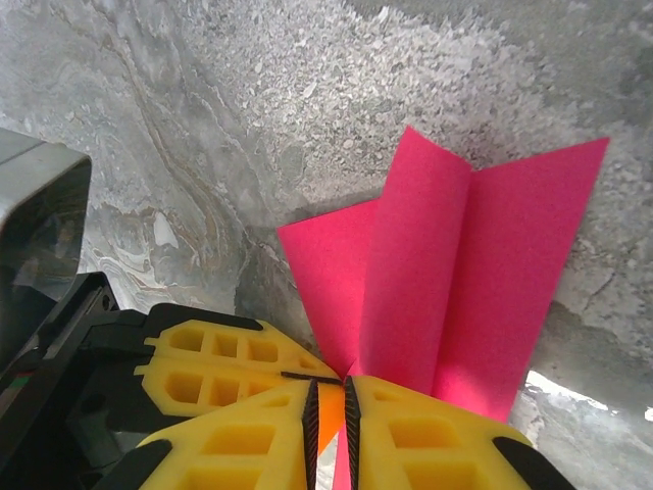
Q: How far off is the spot at pixel (295, 295) from whoever took this picture? Report lengths in centimeters. Reply in plain English.
A: 14.5 cm or so.
Q: How far away does the spot at pixel (29, 333) sit from the point where this was shot? Report lengths in centimeters. Reply in plain English.
A: Close to 10.4 cm.
Q: How far would I have to move to get from the spot at pixel (29, 333) to the spot at pixel (295, 295) in a straight line? Report lengths in centimeters. Reply in plain English.
A: The distance is about 7.9 cm.
Q: From where this photo was taken, how far away is the spot at pixel (548, 17)? Report lengths in centimeters. Reply in plain English.
A: Approximately 7.6 cm.
Q: closer one? the spot at pixel (299, 162) / the spot at pixel (476, 27)
Reply in plain English.
A: The nearer one is the spot at pixel (476, 27).
Q: hey which is further back, the spot at pixel (279, 289) or the spot at pixel (104, 160)
Reply in plain English.
A: The spot at pixel (104, 160), by depth.
